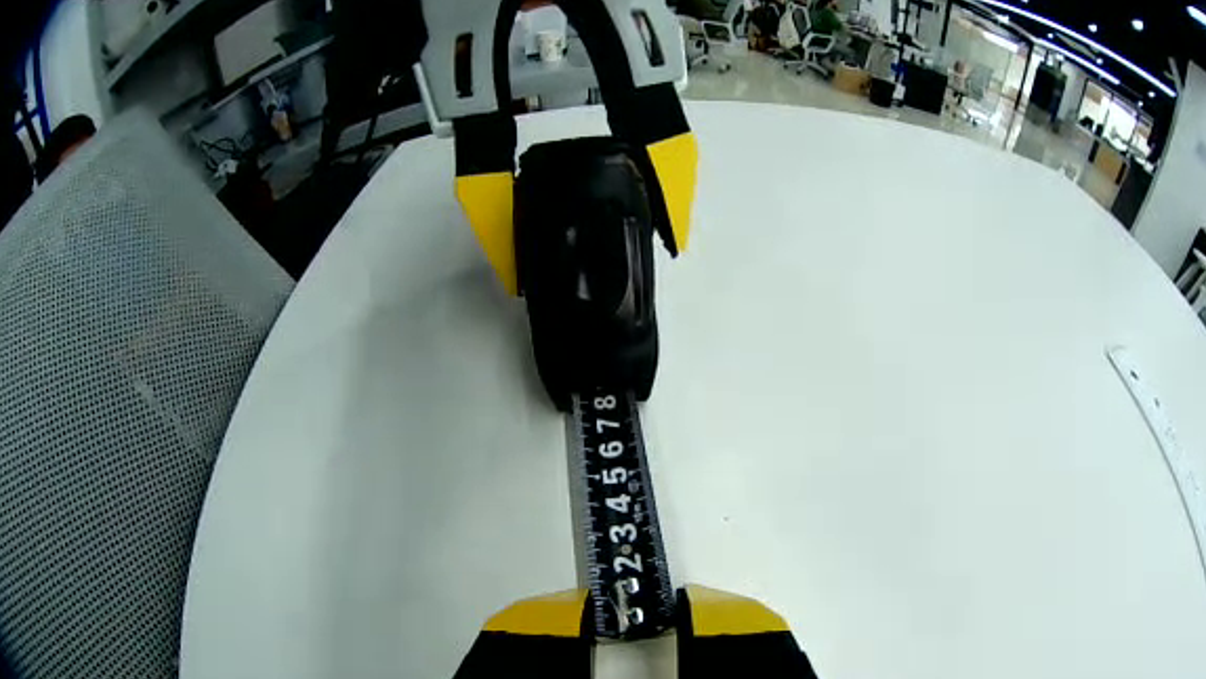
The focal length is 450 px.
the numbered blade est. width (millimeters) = 23
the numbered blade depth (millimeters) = 129
